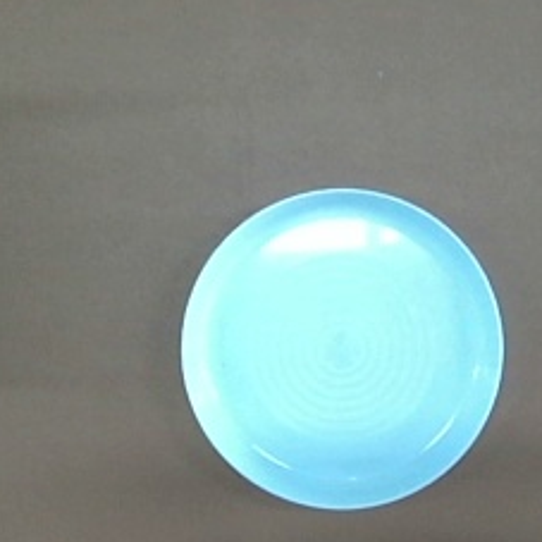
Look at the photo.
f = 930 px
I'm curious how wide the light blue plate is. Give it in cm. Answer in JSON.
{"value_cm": 18.4}
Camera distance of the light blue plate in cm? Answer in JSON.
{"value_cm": 54.6}
